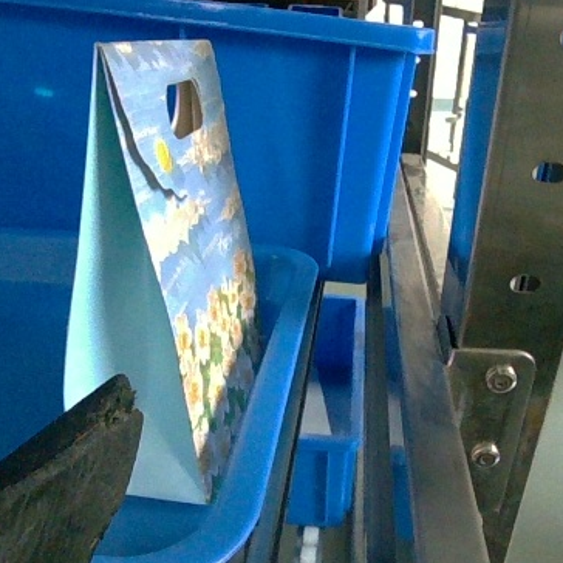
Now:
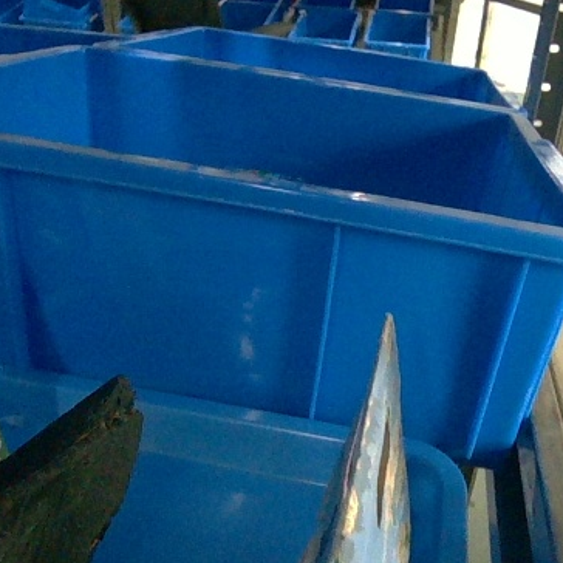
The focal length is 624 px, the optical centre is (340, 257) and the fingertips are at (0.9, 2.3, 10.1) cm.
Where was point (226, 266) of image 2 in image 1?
[81, 80]
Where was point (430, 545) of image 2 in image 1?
[281, 303]
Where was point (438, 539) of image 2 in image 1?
[288, 295]
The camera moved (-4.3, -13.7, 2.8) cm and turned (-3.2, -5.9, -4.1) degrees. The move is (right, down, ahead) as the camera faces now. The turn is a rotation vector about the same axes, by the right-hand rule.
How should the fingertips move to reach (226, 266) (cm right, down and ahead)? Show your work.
Match in image 1: (81, 80)
Lens distortion: small
With the camera's turn undone = (81, 80) rotated by (3.2, 5.9, 4.1) degrees = (164, 33)
Disparity in y = 33 − 266 = -233 px
Pixels from centre = 33 − 257 = -224 px
Depth = (focal length × move down − pixels from centre × move ahead) / disparity = (624 × (-13.7) − (-224) × 2.8) / (-233) = (-8548.8 − (-627.2)) / (-233) = -7921.6 / (-233) = 34.0 cm
Right of the camera = (x − centre x) × depth / focal length = (226 − 340) × 34.0 / 624 = -6.2 cm
Down from the camera = (y − centre y) × depth / focal length = (266 − 257) × 34.0 / 624 = 0.5 cm
From the fingertips = (right, down, depth) − fingertips = (-6.2, 0.5, 34.0) − (0.9, 2.3, 10.1) = (-7.1, -1.8, 23.9) cm
Between the fingers? no
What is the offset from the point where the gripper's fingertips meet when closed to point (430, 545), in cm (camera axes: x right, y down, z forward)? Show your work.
Match in image 1: (281, 303)
Lens distortion: small
With the camera's turn undone = (281, 303) rotated by (3.2, 5.9, 4.1) degrees = (344, 266)
Disparity in y = 266 − 545 = -279 px
Pixels from centre = 266 − 257 = 9 px
Depth = (focal length × move down − pixels from centre × move ahead) / disparity = (624 × (-13.7) − 9 × 2.8) / (-279) = (-8548.8 − 25.2) / (-279) = -8574 / (-279) = 30.7 cm
Right of the camera = (x − centre x) × depth / focal length = (430 − 340) × 30.7 / 624 = 4.4 cm
Down from the camera = (y − centre y) × depth / focal length = (545 − 257) × 30.7 / 624 = 14.2 cm
From the fingertips = (right, down, depth) − fingertips = (4.4, 14.2, 30.7) − (0.9, 2.3, 10.1) = (3.5, 11.9, 20.6) cm
Between the fingers? no
